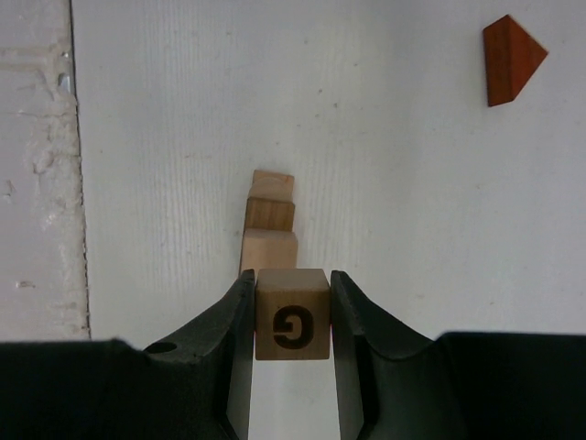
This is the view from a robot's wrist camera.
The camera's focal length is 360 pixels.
camera to point [146, 34] distance pls
A rough figure will do.
Answer: 25 centimetres
Given the rough white strip at [37, 165] and point [268, 409], return the one farther from the camera.
Answer: Point [268, 409]
Which is further off, point [498, 366] or point [412, 198]?
Answer: Point [412, 198]
Depth to point [525, 289], please. A rough figure will do.
Answer: 31 centimetres
Checking: how far is point [412, 218] from my camera right now? A rough figure will do.
Answer: 29 centimetres
the camera and point [568, 225] less than 13 centimetres apart?
Answer: Nope
